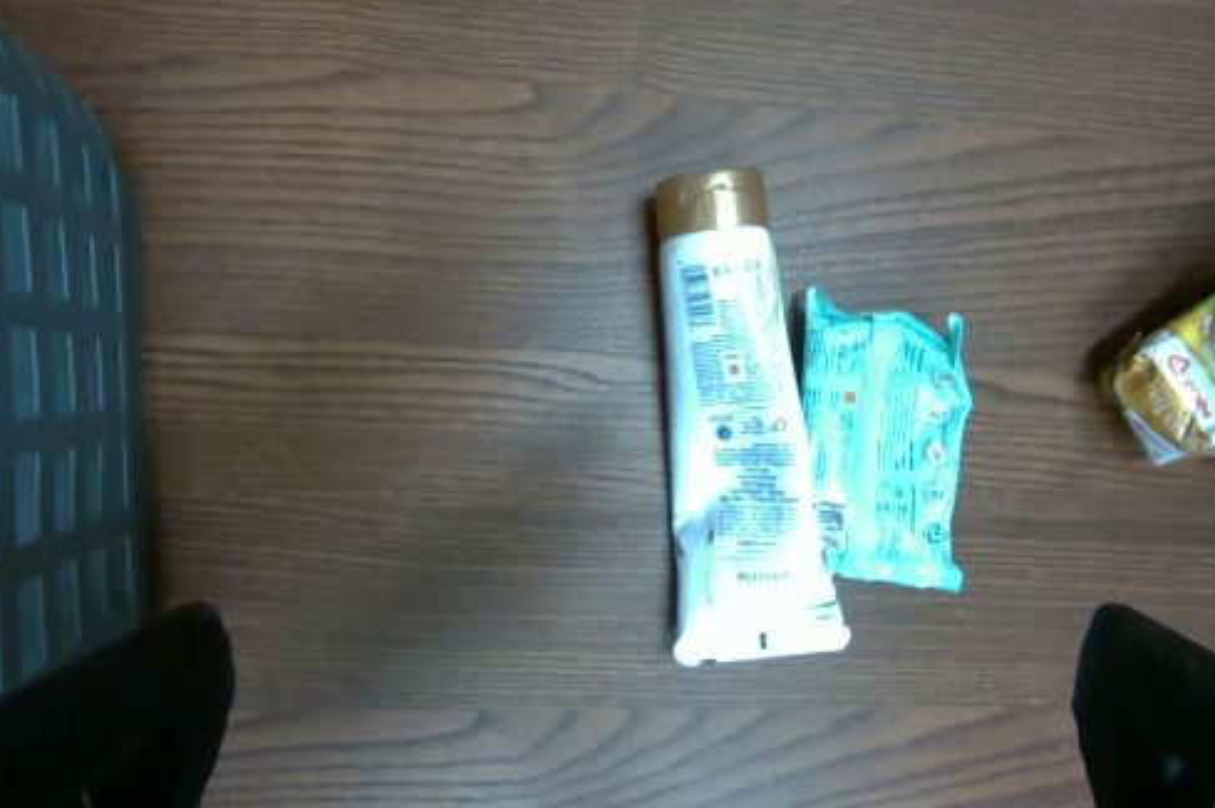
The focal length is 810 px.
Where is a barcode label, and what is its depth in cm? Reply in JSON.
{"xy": [695, 276], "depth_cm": 33.2}
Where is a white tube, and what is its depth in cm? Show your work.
Pixel: (755, 593)
Edges: (713, 175), (763, 655)
Size in the image = sqrt((763 - 713)^2 + (655 - 175)^2) = 483 px
True size: about 20.5 cm
Depth = focal length * true size / size in the image = 810 * 20.5 / 483 = 34.4 cm
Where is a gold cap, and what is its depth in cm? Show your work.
Pixel: (717, 199)
Edges: (657, 210), (764, 194)
Size in the image = sqrt((764 - 657)^2 + (210 - 194)^2) = 108 px
True size: about 4.6 cm
Depth = focal length * true size / size in the image = 810 * 4.6 / 108 = 34.5 cm
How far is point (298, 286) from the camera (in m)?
0.352
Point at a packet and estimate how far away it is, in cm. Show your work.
Pixel: (888, 400)
Edges: (878, 580), (890, 313)
Size in the image = sqrt((890 - 878)^2 + (580 - 313)^2) = 267 px
True size: about 11.9 cm
Depth = focal length * true size / size in the image = 810 * 11.9 / 267 = 36.1 cm
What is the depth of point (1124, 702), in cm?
7.9
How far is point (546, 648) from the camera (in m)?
0.360
